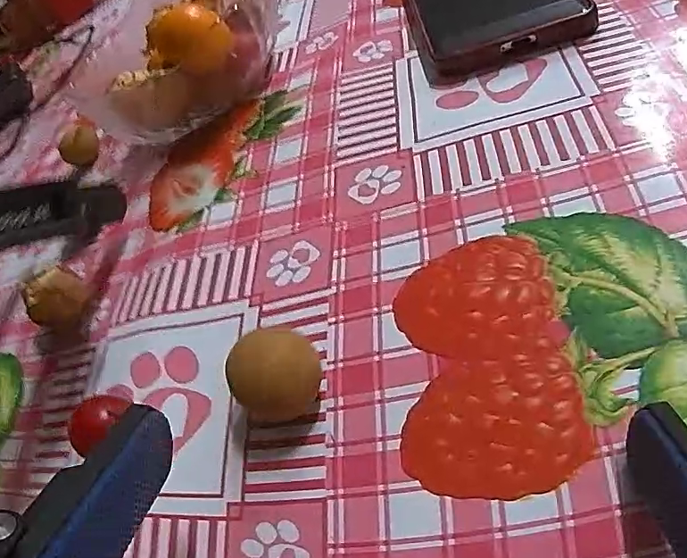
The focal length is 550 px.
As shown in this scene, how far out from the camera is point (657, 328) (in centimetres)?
11.8

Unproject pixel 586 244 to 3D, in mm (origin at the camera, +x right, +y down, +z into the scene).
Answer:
(66, -9, 140)

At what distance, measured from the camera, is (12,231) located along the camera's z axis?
0.140 meters

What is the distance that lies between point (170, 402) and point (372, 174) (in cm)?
10.5

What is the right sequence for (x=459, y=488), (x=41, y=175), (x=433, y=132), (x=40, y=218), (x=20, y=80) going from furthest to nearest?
(x=20, y=80), (x=41, y=175), (x=433, y=132), (x=40, y=218), (x=459, y=488)

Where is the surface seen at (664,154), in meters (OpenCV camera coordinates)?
(0.098, -0.038, 0.145)

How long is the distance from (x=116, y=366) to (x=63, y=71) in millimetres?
441

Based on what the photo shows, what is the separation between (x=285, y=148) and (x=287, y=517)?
5.82 inches

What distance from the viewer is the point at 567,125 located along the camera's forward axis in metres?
0.169

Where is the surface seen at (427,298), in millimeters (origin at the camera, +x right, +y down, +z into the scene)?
(23, 6, 153)

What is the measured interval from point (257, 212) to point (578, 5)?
156mm

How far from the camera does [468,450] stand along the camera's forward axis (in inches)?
4.85

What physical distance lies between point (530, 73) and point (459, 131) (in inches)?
1.56

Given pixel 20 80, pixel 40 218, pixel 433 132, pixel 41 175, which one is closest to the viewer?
pixel 40 218

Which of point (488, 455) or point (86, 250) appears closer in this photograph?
point (488, 455)

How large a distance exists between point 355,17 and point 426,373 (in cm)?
21.5

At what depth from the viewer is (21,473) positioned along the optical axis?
7.08 inches

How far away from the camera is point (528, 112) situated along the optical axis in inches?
7.11

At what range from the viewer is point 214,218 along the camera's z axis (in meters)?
0.216

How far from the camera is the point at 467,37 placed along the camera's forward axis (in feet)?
0.678

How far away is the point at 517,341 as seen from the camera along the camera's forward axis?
0.134 m

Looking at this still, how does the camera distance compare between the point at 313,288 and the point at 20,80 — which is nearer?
the point at 313,288

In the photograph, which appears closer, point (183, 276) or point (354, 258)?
point (354, 258)
